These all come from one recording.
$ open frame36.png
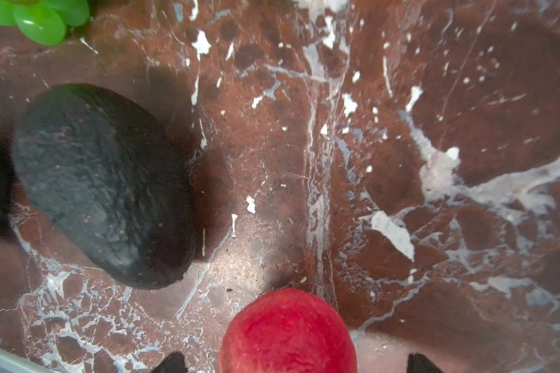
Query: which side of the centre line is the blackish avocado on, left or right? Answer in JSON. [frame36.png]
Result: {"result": "left"}
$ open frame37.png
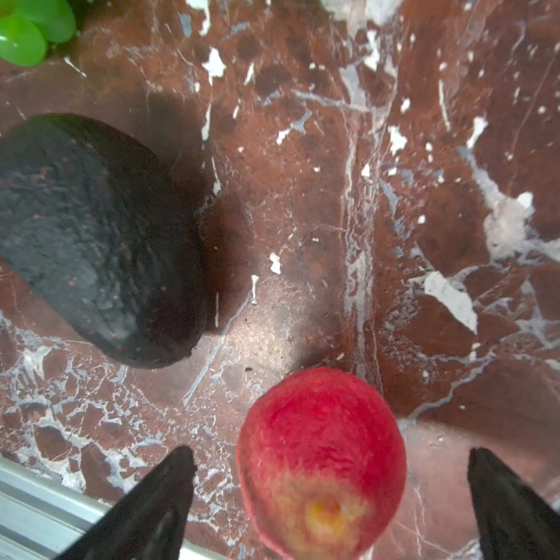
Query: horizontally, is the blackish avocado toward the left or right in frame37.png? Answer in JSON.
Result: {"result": "left"}
